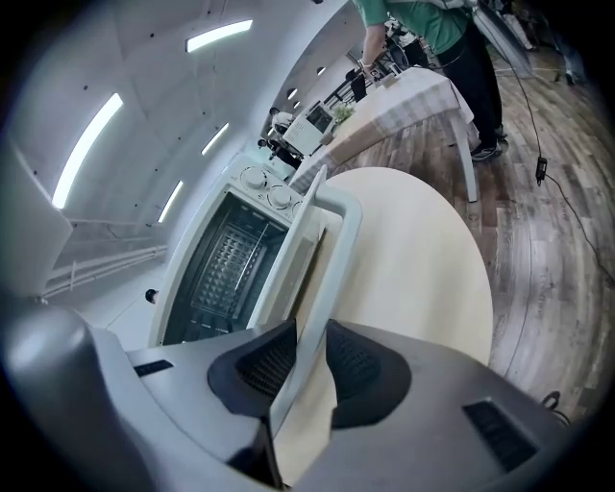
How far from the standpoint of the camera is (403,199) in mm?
243

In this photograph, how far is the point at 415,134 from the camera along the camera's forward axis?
52.43 inches

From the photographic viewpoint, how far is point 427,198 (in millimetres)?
202

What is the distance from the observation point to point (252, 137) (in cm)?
447.6

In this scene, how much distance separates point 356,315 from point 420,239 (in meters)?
0.155

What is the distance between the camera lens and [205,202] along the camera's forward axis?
206 mm

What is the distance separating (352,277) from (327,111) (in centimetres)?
131.1

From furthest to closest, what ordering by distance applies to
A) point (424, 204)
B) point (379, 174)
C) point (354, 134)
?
point (354, 134), point (379, 174), point (424, 204)

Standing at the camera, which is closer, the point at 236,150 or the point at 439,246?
the point at 439,246

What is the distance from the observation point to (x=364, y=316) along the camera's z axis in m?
0.207

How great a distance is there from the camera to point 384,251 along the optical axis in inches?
9.14

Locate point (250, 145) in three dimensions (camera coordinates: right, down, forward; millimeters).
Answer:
(-2242, -3741, 4498)

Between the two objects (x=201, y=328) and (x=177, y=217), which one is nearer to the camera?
(x=201, y=328)

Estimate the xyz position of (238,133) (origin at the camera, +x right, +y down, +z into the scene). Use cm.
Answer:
(-262.9, -414.2, 416.9)

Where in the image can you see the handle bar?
(343, 255)

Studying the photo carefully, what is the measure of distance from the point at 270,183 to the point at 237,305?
1.237 ft

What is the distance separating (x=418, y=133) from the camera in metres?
1.292

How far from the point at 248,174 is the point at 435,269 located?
0.333 metres
